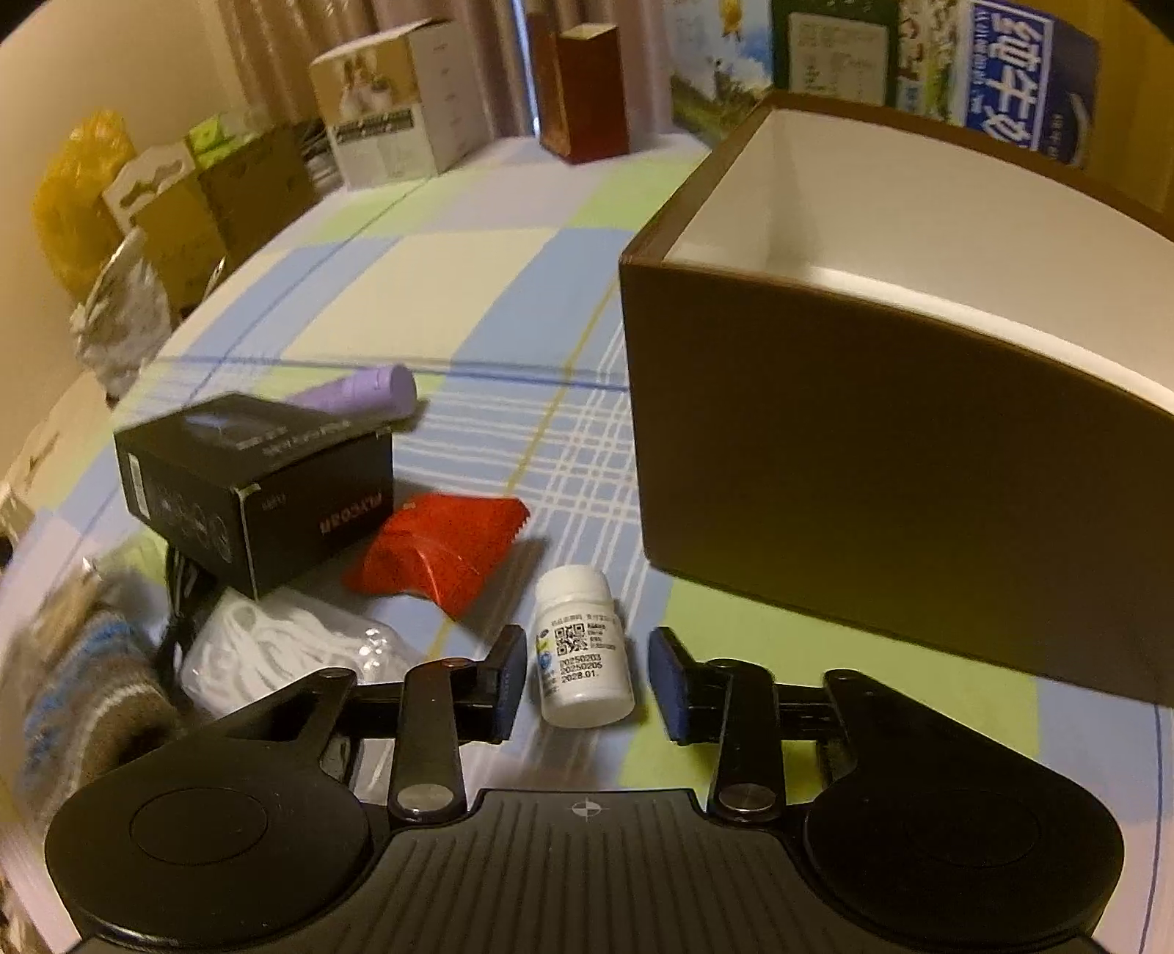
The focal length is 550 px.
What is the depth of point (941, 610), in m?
0.145
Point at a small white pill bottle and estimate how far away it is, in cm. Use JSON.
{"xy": [580, 647], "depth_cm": 15.7}
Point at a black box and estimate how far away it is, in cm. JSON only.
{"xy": [258, 488], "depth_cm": 15.6}
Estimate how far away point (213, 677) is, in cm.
16.2
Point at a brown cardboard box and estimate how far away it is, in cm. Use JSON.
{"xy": [902, 346], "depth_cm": 9.0}
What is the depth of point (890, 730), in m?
0.067
